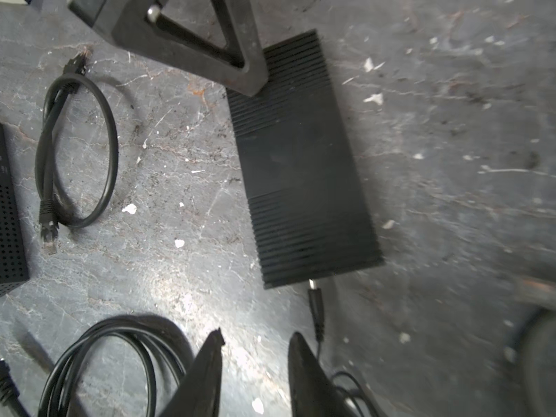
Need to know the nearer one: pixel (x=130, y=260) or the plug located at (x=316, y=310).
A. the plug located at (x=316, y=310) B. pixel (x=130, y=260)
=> A
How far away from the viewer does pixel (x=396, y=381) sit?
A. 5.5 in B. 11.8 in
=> A
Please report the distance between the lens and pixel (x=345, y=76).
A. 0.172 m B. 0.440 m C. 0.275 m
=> A
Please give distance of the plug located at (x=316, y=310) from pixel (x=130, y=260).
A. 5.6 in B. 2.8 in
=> A
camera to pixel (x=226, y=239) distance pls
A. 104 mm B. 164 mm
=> B
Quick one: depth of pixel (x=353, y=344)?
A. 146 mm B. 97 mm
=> A
